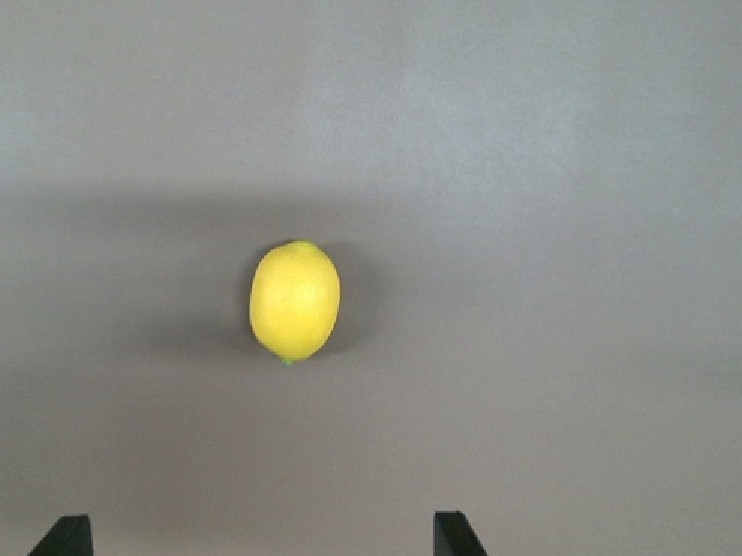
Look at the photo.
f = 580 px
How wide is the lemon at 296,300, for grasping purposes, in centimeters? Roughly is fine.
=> Approx. 6 cm.
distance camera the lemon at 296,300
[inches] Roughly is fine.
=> Approx. 15 in.
